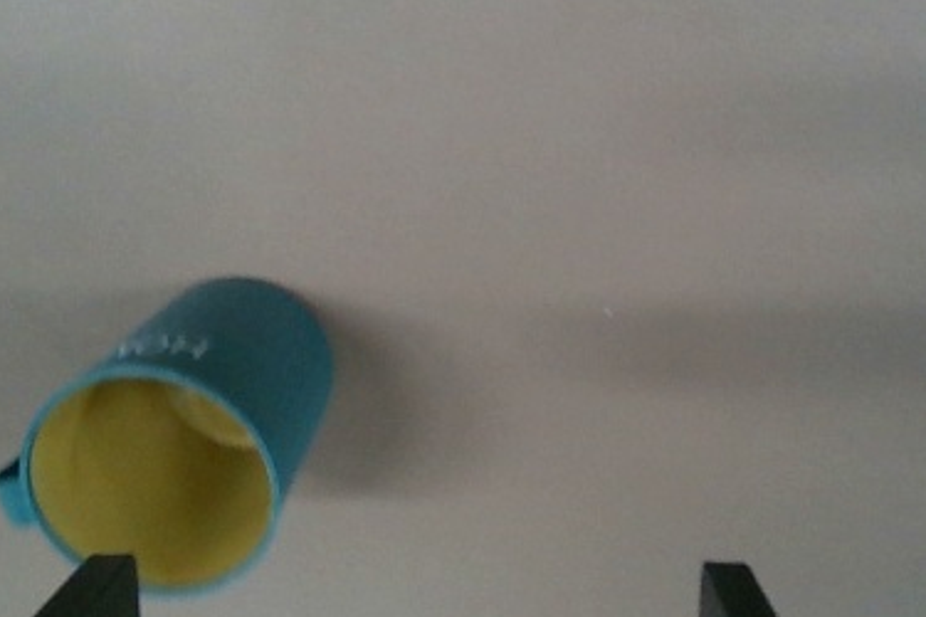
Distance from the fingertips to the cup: 9.6 in.
